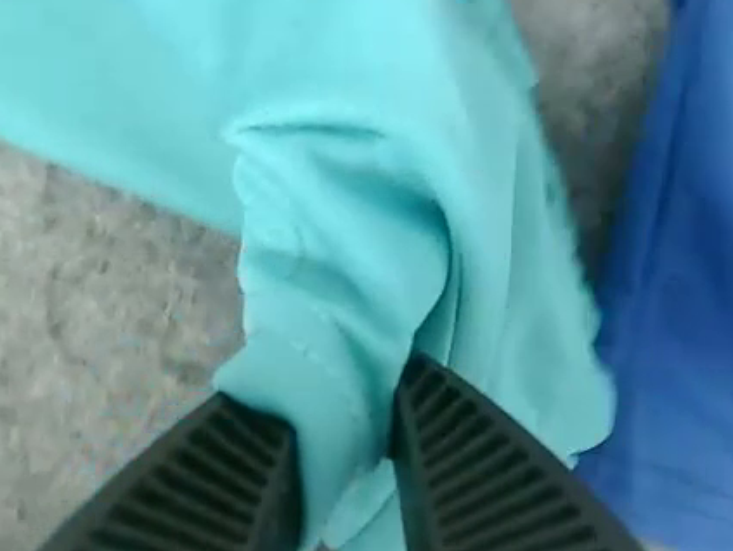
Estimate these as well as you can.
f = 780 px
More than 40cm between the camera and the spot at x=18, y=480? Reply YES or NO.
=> NO
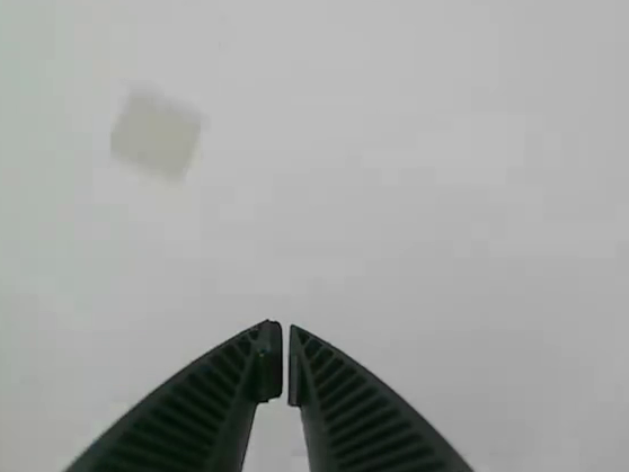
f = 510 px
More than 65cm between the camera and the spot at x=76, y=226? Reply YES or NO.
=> NO
